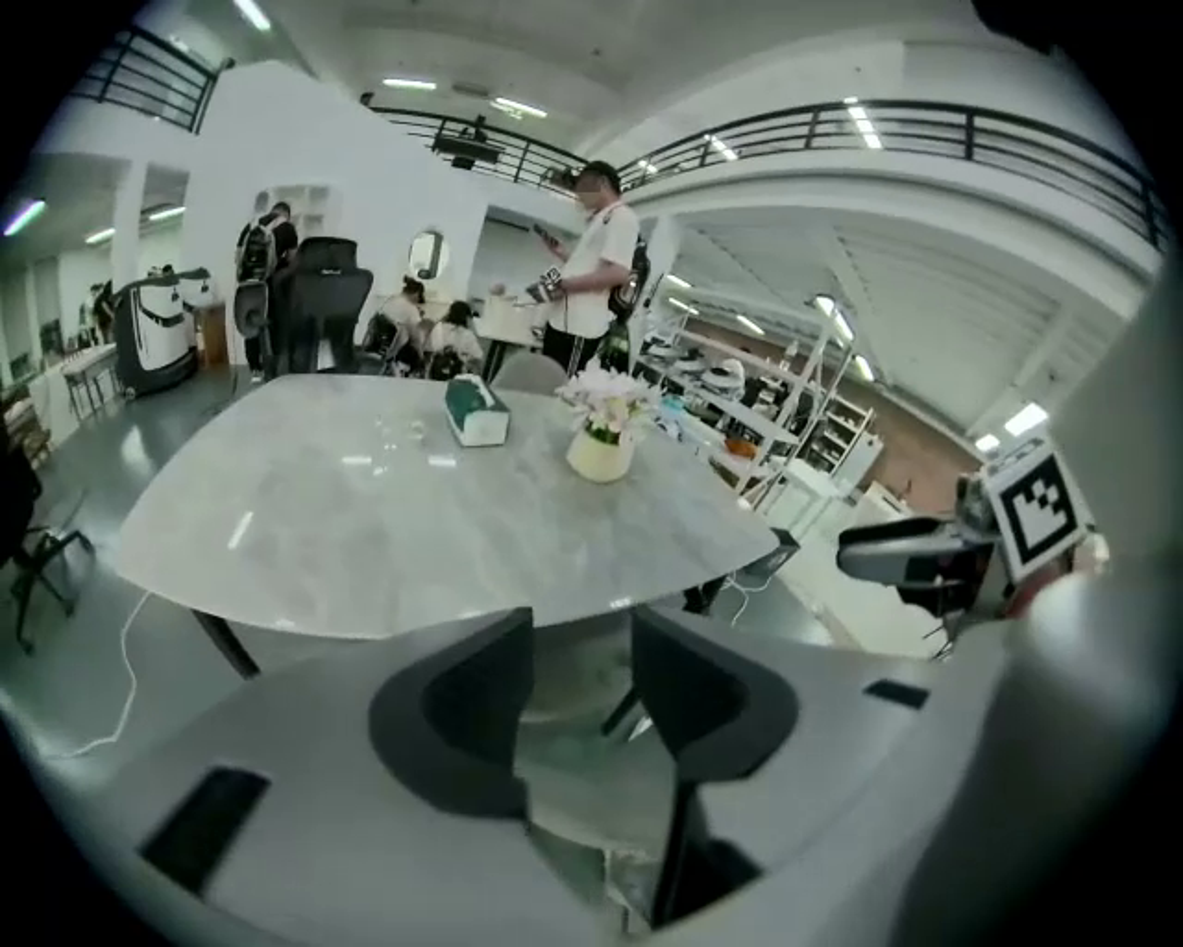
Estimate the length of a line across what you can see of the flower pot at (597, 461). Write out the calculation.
Real size ≈ 11.6 cm
Edge pixels: (568, 454), (631, 457)
Size in the image = √((631 - 568)² + (457 - 454)²) = 63 px
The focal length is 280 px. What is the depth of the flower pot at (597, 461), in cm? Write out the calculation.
Depth = focal length × real size / size in the image = 280 × 11.6 / 63 = 51.6 cm
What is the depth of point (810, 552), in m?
2.567
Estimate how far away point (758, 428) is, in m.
1.803
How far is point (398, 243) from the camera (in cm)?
214.3
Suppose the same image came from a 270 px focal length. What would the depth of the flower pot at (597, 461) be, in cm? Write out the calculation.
Depth = focal length × real size / size in the image = 270 × 11.6 / 63 = 49.7 cm
